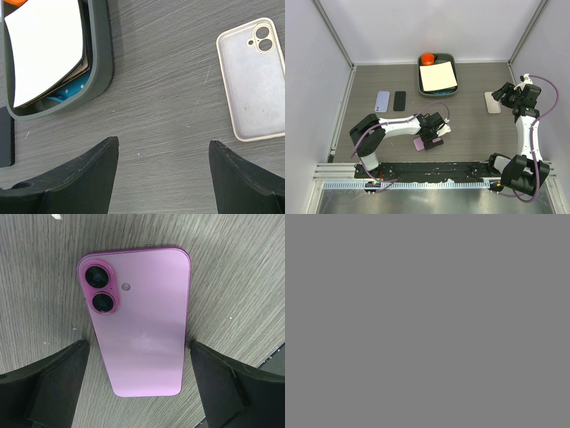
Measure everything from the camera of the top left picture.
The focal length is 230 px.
1. tcp to the empty beige phone case located at [257, 80] along the approach axis, how far
Give it in centimetres.
15
2. What direction, left or right, puts the gripper in line with the empty beige phone case located at [257, 80]?
right
